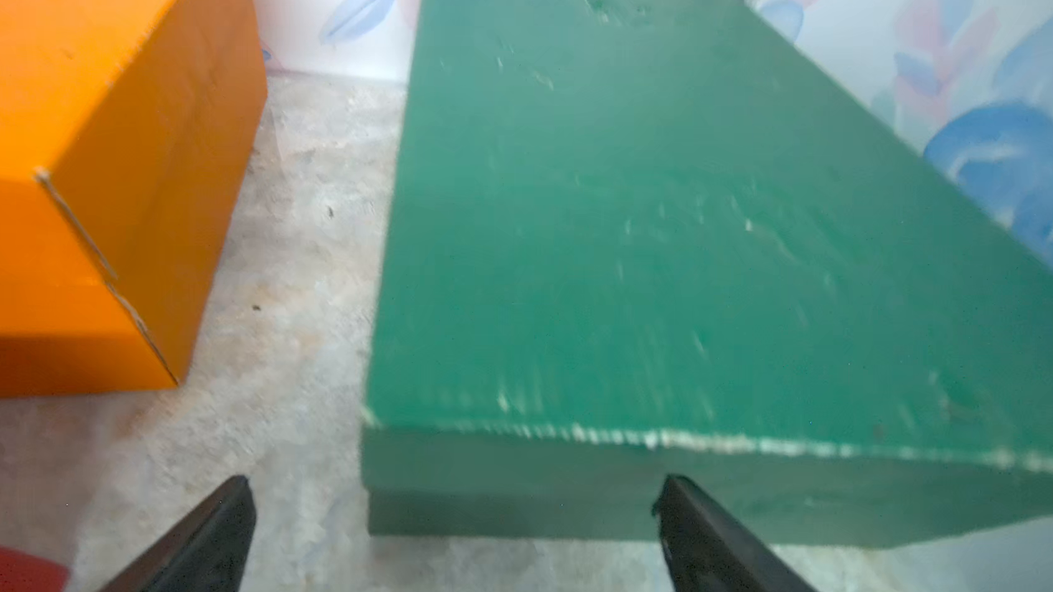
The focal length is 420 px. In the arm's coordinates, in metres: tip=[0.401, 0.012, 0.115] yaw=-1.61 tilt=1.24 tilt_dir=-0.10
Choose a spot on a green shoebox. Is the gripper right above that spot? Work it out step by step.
Green shoebox: pixel (705, 223)
Spot straight below the gripper: (426, 582)
Gap right in the image ≈ 0.076 m
Gap up in the image ≈ 0.077 m
Image right, in the arm's axes = (cos(yaw), sin(yaw)) = (cos(-1.61), sin(-1.61)) = (-0.039, -0.999)
Image up, in the arm's axes = (-sin(yaw), cos(yaw)) = (0.999, -0.039)
Move = gap right · image right + gap up · image up = 0.076 · (-0.039, -0.999) + 0.077 · (0.999, -0.039) = (0.074, -0.079) m
Goal = tip + move = (0.401, 0.012) + (0.074, -0.079) = (0.475, -0.067) m
Distance to move = √(0.074² + (-0.079)²) = 0.108 m
Lined up (within 0.02 m)? 0.108 ≥ 0.02, so no
